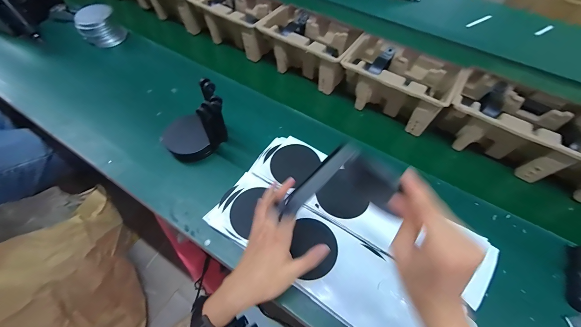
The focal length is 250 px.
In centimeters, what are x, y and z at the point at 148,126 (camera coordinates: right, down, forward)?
(-31.7, -8.4, 56.9)

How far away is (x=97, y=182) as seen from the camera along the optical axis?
32.46 inches

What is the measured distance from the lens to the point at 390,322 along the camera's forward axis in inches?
13.50

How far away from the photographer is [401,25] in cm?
96.1

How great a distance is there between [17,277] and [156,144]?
474 millimetres

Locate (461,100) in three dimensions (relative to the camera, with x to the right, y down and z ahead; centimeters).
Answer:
(32.1, -11.7, 47.7)

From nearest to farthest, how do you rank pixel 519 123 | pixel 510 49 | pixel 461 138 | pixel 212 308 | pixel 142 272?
1. pixel 212 308
2. pixel 519 123
3. pixel 461 138
4. pixel 510 49
5. pixel 142 272

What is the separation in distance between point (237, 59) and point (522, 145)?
693mm

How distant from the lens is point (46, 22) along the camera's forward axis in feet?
2.478

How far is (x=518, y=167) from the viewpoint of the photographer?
1.688 feet

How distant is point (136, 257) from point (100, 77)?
79.3 cm

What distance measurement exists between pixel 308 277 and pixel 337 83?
0.461 metres

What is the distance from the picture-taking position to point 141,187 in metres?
0.490

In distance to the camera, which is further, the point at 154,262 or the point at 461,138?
the point at 154,262

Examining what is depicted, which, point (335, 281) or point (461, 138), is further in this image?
point (461, 138)

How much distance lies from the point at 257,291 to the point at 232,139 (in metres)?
0.322

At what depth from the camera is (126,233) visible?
114.3 centimetres

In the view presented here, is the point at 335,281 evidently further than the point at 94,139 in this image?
No

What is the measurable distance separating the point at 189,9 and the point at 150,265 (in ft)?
3.241

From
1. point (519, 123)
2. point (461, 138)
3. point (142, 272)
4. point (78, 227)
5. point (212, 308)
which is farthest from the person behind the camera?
point (142, 272)

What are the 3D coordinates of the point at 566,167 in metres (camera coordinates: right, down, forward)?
(0.488, 0.007, 0.450)

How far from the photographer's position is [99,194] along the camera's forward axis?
787mm

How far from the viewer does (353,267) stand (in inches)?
15.62
